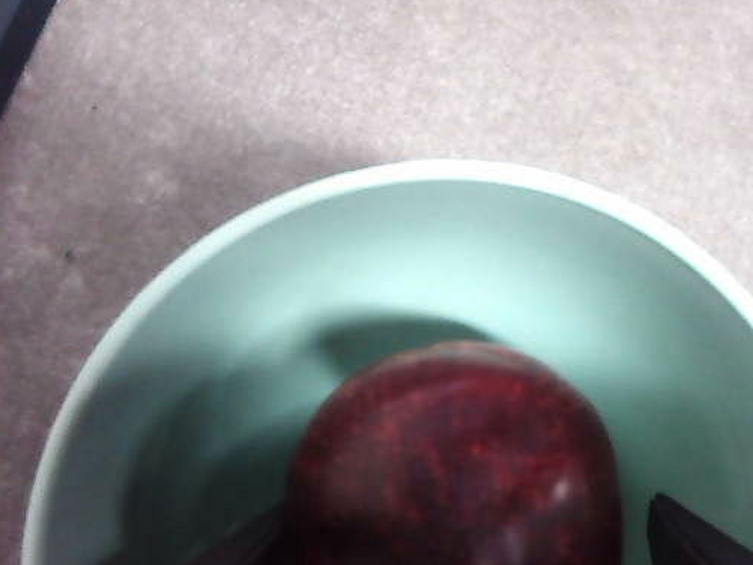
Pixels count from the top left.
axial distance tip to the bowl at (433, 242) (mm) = 27
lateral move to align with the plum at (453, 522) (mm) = left: 4
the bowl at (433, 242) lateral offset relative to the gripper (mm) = left: 9
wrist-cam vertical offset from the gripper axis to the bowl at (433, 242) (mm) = up: 45
